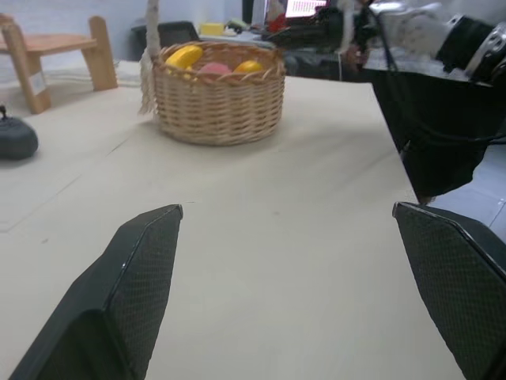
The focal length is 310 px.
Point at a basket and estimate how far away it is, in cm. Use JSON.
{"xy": [208, 108], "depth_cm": 40.1}
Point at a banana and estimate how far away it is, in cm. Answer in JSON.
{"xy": [188, 55], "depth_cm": 49.0}
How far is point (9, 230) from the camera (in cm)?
28.6
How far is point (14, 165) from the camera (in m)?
0.377
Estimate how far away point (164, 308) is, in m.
0.084
